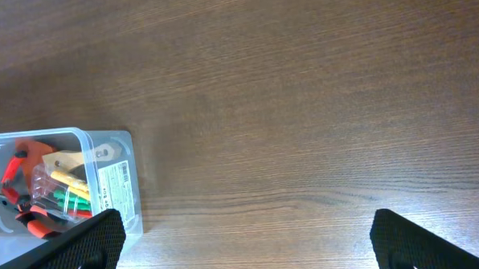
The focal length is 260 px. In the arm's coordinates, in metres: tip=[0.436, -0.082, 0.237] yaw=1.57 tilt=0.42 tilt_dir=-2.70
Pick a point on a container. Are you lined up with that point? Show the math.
Container: at (112, 176)
Spot straight below the gripper: (281, 145)
Gap right in the picture ≈ -0.203 m
Gap up in the picture ≈ -0.038 m
Picture right, in the arm's axes = (cos(yaw), sin(yaw)) = (cos(1.57), sin(1.57)) = (0.001, 1.000)
Picture up, in the arm's axes = (-sin(yaw), cos(yaw)) = (-1.000, 0.001)
Move = gap right * picture right + gap up * picture up = -0.203 * (0.001, 1.000) + (-0.038) * (-1.000, 0.001) = (0.038, -0.203) m
Goal = tip + move = (0.436, -0.082) + (0.038, -0.203) = (0.474, -0.285) m
Length of the move = sqrt(0.038^2 + (-0.203)^2) = 0.207 m
Lined up (within 0.02 m)? 0.207 >= 0.02, so no
